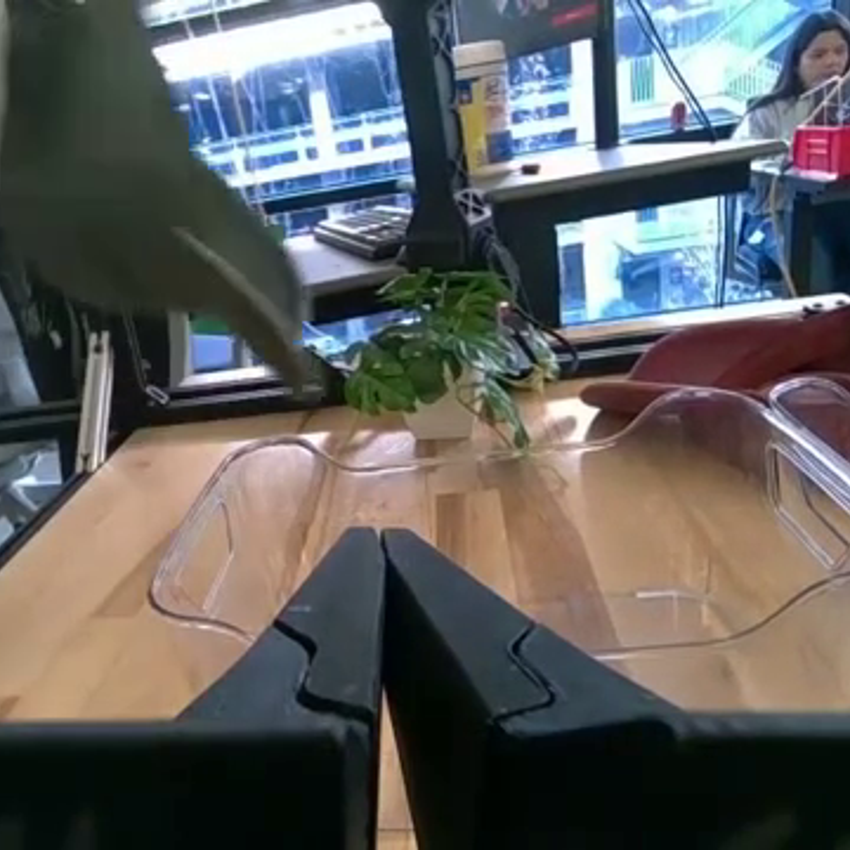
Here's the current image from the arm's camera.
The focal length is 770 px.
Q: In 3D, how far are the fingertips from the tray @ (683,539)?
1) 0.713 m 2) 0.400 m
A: 2) 0.400 m
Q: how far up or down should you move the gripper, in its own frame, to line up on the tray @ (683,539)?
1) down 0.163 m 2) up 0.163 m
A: 1) down 0.163 m
